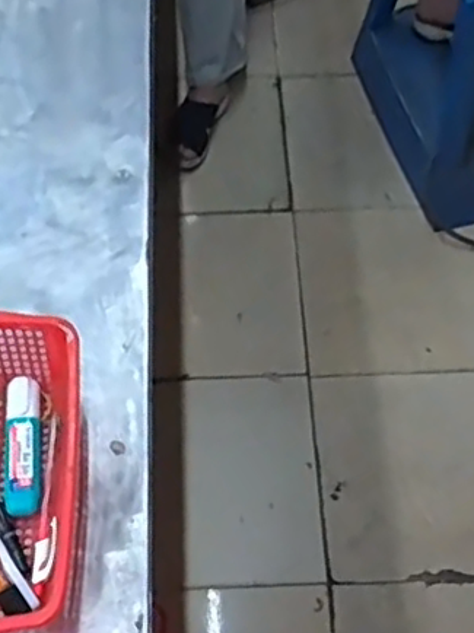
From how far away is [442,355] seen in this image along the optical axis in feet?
5.10

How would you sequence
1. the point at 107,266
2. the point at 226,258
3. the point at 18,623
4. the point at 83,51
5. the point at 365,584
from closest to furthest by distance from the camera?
the point at 18,623 < the point at 107,266 < the point at 83,51 < the point at 365,584 < the point at 226,258

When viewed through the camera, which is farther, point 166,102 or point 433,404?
point 166,102

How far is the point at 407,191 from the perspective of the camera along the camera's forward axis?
5.815ft

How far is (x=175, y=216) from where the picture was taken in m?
1.70

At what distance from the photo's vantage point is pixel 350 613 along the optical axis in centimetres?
127.2

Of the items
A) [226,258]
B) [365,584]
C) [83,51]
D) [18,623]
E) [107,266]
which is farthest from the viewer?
[226,258]

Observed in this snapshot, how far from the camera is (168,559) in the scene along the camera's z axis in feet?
4.20

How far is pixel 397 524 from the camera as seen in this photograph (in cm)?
135.2

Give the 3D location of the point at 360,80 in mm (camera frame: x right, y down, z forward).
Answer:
(277, -515, 1924)

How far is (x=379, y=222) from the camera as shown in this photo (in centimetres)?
173.9

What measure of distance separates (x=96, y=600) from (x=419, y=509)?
3.094 ft

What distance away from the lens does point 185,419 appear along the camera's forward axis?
4.805ft

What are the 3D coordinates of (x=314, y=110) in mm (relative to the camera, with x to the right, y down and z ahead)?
(167, -435, 1846)

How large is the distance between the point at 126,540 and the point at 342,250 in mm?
1220

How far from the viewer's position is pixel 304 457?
1421 millimetres

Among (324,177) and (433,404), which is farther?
(324,177)

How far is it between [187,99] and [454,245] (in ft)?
2.10

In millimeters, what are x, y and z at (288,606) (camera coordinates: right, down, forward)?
(84, 471, 1274)

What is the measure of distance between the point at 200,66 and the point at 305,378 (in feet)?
2.37

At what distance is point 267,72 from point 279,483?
100.3cm

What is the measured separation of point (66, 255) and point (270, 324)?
943 millimetres

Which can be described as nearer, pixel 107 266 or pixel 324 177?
pixel 107 266
